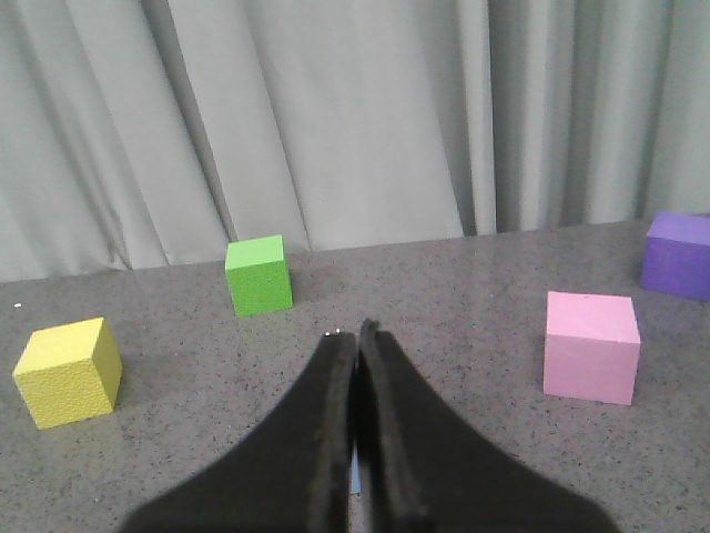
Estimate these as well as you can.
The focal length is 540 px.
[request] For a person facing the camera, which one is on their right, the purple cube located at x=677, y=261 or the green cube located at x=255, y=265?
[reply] the green cube
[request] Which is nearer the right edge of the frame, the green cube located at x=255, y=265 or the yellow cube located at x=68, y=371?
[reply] the green cube
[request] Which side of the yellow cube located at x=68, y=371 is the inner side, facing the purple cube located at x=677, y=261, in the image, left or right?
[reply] right
